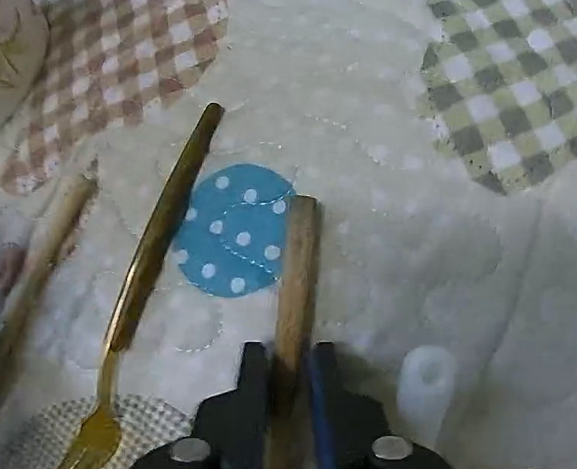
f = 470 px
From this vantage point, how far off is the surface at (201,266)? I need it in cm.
14cm
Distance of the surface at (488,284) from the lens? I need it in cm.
12cm
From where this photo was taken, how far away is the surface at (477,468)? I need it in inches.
4in
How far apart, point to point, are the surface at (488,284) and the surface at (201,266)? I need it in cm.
8cm
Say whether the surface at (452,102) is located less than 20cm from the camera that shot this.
yes
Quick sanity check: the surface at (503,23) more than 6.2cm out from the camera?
yes
